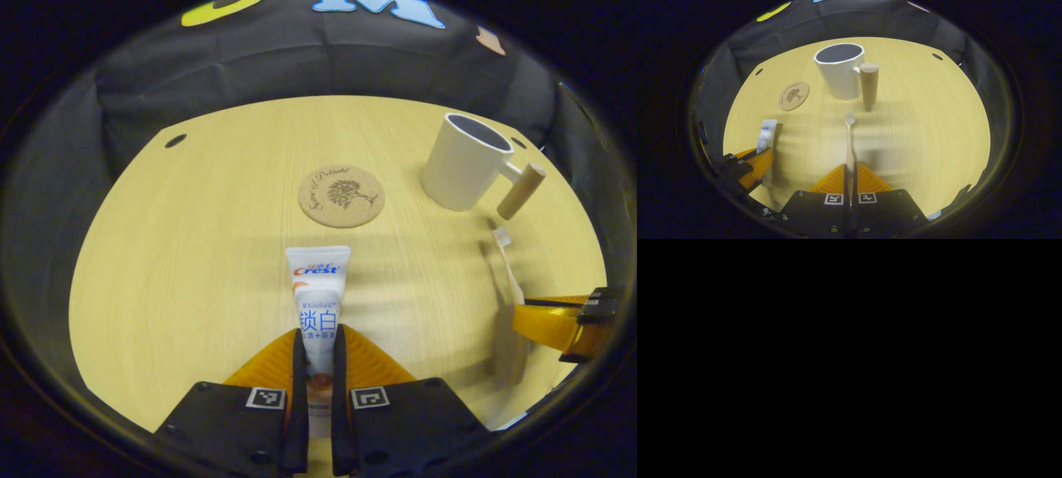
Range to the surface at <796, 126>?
About 0.213 meters from the camera.

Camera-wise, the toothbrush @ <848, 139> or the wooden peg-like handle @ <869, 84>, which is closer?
It's the wooden peg-like handle.

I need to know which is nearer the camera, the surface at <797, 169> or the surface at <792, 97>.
I'd say the surface at <797, 169>.

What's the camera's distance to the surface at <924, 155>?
I'd say 0.161 meters.

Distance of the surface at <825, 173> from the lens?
I'd estimate 0.172 meters.

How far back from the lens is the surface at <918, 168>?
The depth is 0.153 meters.

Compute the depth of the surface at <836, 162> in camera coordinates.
Approximately 0.179 meters.

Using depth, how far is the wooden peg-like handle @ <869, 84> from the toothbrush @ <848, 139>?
Roughly 0.109 meters in a straight line.

